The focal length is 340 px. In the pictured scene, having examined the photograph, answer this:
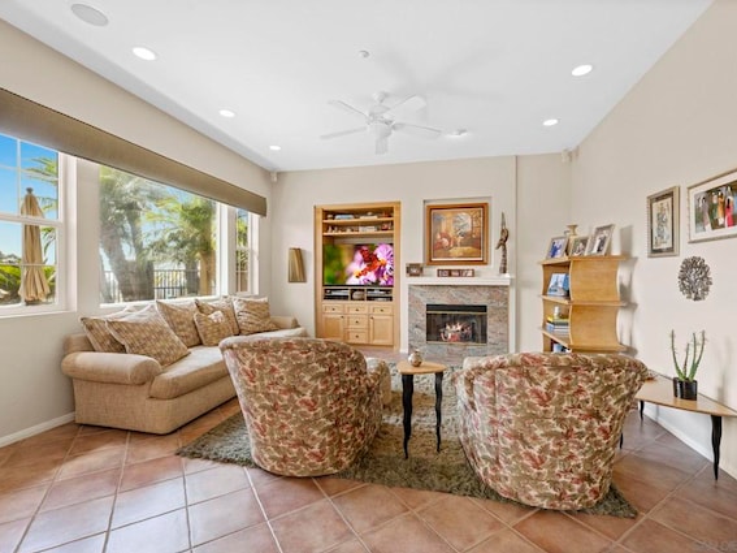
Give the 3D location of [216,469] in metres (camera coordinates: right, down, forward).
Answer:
(-0.97, 1.23, 2.19)

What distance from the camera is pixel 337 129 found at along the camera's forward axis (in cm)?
421

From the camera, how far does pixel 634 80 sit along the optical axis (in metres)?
3.05

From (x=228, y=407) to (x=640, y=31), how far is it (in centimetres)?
456

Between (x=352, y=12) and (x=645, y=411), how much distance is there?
404 cm

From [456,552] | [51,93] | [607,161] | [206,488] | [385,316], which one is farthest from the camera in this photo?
[385,316]

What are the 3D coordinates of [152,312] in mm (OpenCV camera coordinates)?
(-2069, 350, 3293)

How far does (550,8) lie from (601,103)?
1.78 m

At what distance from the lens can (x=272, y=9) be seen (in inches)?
89.7

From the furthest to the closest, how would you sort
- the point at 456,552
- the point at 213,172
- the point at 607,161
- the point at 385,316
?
1. the point at 385,316
2. the point at 213,172
3. the point at 607,161
4. the point at 456,552

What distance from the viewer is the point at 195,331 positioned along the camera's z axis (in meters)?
3.85

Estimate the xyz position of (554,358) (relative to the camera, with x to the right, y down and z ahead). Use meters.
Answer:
(0.86, 0.38, 1.54)

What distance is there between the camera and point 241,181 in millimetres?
5157

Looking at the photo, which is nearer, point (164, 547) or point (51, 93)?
point (164, 547)

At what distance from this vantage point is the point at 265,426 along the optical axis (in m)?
2.01

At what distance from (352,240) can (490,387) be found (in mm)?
4639

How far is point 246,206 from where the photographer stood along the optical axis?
5.15 meters

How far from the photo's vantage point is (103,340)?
2.87 meters

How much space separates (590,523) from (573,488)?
17 cm

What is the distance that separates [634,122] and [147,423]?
196 inches

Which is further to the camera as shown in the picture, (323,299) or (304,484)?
(323,299)

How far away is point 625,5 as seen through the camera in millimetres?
2197

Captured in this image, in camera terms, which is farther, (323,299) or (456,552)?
(323,299)
